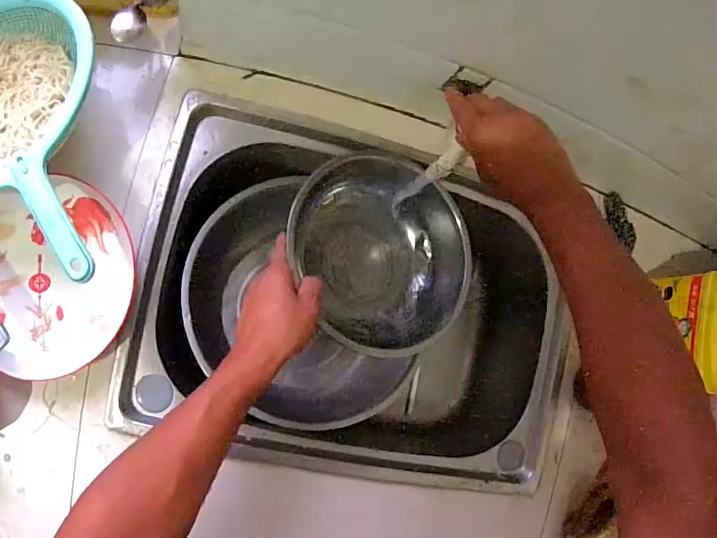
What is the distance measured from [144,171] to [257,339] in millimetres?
238

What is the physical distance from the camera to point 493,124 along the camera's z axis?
0.414m

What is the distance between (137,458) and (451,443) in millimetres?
540

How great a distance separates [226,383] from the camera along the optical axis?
1.327ft

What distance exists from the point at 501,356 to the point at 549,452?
19.7 cm

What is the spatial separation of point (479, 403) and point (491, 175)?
1.504ft

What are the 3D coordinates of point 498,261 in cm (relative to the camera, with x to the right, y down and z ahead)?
(21.8, -1.4, 78.7)

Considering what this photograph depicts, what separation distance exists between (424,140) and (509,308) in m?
0.318

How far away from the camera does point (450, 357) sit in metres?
0.758

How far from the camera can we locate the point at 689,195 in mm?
605

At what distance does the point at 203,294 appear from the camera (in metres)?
0.609

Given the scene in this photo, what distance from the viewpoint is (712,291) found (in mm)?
521

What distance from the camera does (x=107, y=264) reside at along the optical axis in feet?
1.588

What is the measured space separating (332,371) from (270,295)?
0.221 metres

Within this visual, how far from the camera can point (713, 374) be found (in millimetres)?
492

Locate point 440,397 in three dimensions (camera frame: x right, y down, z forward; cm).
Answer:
(12.4, 19.0, 75.4)

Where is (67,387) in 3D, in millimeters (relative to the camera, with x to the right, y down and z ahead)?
(-310, 120, 478)

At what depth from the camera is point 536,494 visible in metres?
0.608
